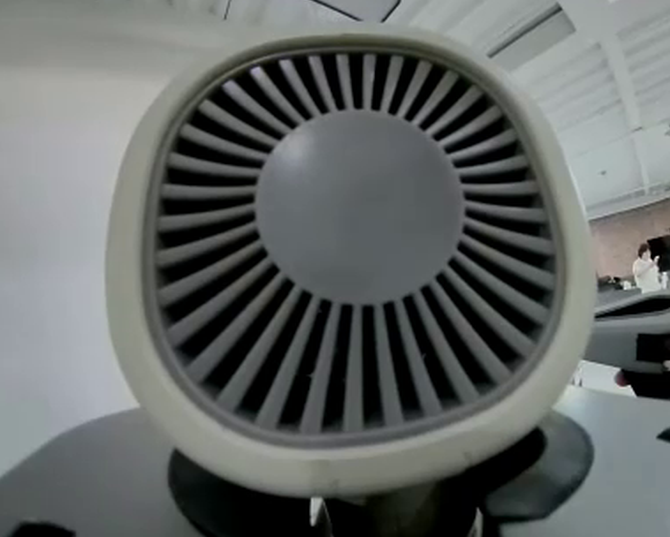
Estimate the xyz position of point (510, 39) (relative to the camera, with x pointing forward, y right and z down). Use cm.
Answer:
(97.8, 95.8, -131.1)

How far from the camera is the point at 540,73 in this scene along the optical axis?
1100 mm

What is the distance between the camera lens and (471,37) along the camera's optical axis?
102.8 cm

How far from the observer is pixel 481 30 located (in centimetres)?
96.5

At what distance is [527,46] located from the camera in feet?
3.02

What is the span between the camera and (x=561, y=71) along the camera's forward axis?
1044 mm

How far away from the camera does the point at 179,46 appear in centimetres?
86.3

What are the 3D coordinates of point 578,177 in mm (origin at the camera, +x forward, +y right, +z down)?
(2508, 3224, -1153)

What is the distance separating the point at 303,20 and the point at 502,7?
1045mm

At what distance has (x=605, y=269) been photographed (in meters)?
3.39

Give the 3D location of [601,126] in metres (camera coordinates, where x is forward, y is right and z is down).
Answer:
(1.473, 2.412, -1.264)

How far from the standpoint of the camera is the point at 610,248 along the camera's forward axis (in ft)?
10.90

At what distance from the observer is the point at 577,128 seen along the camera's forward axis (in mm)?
1594

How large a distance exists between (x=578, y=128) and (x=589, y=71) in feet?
2.69
